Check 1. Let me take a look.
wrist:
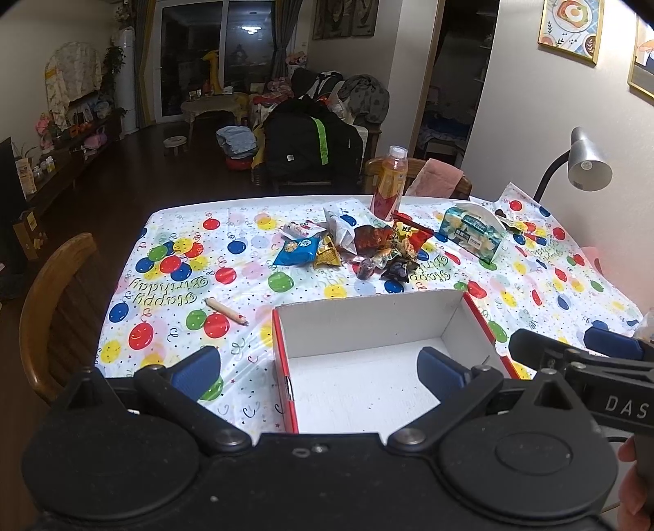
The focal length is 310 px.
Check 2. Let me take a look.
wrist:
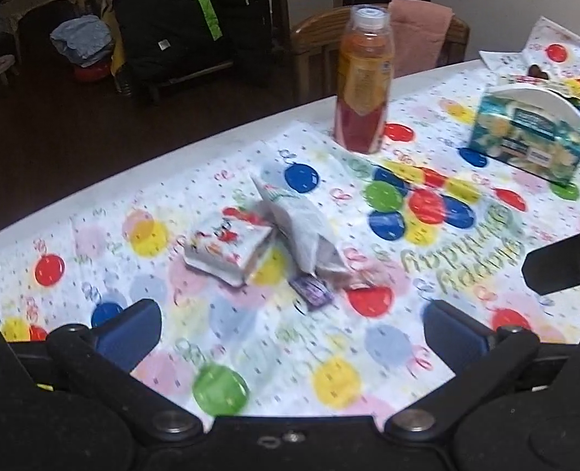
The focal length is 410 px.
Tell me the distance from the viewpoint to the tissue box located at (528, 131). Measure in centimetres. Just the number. 45.2
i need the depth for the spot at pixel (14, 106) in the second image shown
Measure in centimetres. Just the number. 208.6
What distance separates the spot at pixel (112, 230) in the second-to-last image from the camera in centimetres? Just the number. 179.2
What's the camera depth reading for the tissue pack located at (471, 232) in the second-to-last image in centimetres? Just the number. 67.4
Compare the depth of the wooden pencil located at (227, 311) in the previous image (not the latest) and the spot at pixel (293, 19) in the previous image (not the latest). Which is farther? spot at pixel (293, 19) in the previous image (not the latest)
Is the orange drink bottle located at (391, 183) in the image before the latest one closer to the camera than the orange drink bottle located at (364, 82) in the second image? No.
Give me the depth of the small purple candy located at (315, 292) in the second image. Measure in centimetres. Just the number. 38.8
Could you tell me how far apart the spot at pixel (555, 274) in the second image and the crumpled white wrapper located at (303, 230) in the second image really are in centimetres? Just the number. 25.4
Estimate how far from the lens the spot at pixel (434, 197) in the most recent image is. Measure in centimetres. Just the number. 46.6
